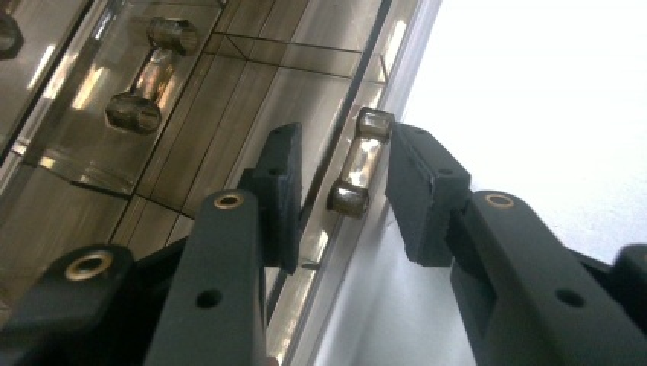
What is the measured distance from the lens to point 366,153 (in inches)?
3.94

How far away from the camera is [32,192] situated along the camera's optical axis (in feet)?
0.260

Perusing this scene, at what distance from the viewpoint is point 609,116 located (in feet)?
0.322

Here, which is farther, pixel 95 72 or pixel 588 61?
pixel 588 61

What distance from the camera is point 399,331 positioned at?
10.2 centimetres

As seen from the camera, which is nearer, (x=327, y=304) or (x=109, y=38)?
(x=109, y=38)

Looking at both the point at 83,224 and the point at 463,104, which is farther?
the point at 463,104

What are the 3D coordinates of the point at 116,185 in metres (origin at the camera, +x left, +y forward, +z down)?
(0.061, 0.097, 0.001)

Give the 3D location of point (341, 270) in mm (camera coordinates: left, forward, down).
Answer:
(-6, 105, 28)

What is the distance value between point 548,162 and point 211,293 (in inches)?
4.02

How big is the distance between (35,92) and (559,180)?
0.455 feet

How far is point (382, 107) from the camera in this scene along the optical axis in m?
0.106

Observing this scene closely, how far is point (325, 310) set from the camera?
10.4 cm

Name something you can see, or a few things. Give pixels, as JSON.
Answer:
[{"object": "small clear handle", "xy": [359, 162]}, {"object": "smoky transparent drawer box", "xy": [229, 92]}]

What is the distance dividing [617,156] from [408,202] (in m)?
0.064

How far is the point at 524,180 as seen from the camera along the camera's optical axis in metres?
0.101

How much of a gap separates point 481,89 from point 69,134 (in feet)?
0.406

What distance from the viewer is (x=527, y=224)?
0.210ft
